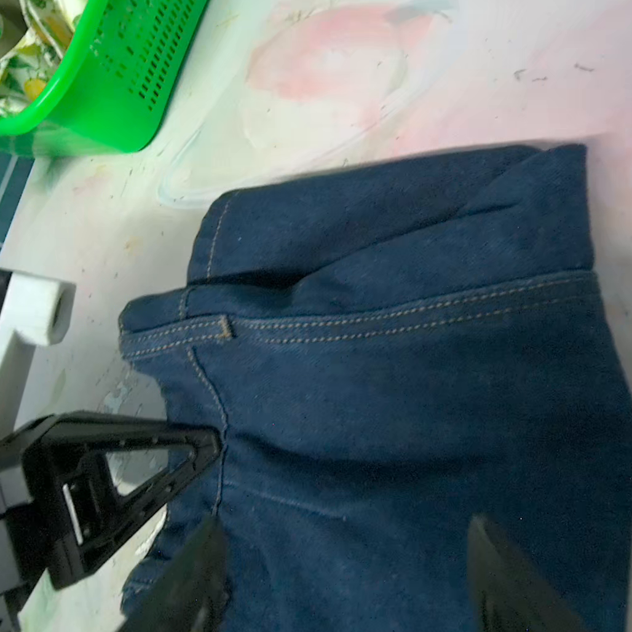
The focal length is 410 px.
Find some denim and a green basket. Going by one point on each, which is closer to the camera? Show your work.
Denim: pixel (381, 335), depth ≈ 17.9 cm
Green basket: pixel (98, 109), depth ≈ 35.3 cm
Depths: 17.9 < 35.3
Closer to the camera: denim
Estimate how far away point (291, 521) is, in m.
0.19
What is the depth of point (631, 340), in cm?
16.5
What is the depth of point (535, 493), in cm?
15.5
